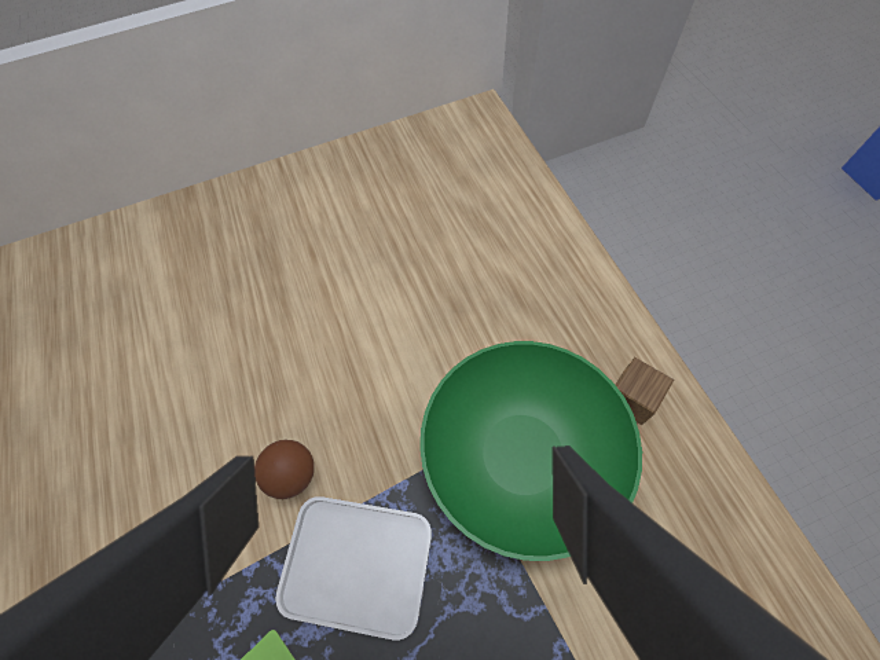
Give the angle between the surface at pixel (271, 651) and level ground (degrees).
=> 0
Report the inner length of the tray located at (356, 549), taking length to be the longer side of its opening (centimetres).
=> 10
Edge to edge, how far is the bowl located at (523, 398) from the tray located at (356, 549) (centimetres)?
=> 3
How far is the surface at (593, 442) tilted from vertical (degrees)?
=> 50
